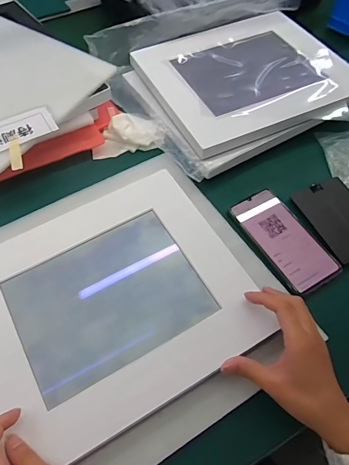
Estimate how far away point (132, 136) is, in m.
0.548
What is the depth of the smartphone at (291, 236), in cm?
48.2
